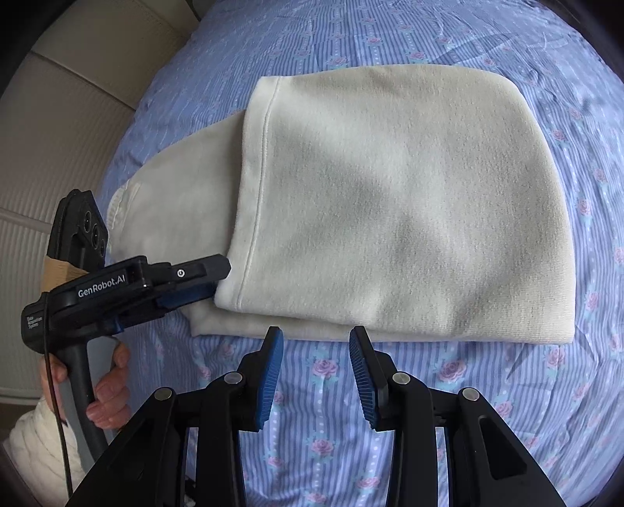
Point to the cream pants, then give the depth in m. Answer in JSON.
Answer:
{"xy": [390, 203], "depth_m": 0.160}

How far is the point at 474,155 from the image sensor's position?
5.92 inches

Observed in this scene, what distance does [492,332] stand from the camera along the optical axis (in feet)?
0.417

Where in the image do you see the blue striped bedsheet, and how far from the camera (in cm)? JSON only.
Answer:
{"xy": [444, 372], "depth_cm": 14.7}

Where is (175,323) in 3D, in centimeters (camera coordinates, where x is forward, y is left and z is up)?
(25.0, 16.9, -6.7)

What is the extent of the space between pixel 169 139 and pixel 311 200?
351 mm

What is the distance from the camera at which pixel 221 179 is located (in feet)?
0.803

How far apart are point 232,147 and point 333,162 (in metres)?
0.139

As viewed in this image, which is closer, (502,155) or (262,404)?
(262,404)

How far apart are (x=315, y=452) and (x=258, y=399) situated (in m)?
0.167

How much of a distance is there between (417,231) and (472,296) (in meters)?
0.059

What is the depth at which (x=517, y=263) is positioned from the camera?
127 millimetres

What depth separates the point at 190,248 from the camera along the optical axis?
0.240 m

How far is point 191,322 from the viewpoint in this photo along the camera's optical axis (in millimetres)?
213

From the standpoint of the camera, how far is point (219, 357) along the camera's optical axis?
21.9cm

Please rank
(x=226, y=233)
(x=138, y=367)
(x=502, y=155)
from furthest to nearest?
(x=138, y=367)
(x=226, y=233)
(x=502, y=155)

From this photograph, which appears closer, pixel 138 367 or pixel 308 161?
pixel 308 161

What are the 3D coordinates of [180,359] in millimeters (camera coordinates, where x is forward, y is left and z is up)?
(247, 165, -112)

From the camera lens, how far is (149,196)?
280 millimetres
